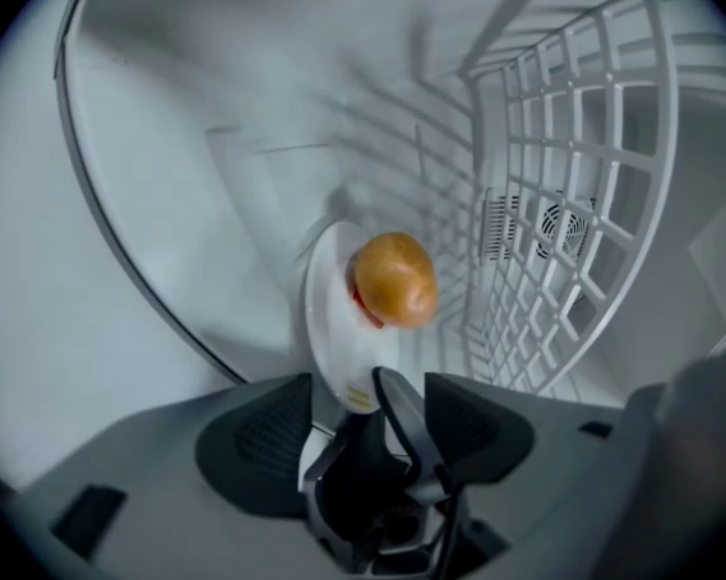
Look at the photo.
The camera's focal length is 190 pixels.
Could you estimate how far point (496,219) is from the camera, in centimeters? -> 19.4 cm
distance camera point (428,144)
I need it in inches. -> 6.3 in
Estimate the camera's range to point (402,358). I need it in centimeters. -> 29.9 cm
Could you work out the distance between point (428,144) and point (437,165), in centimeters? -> 2.3 cm
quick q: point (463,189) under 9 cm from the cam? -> nope
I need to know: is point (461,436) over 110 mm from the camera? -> nope
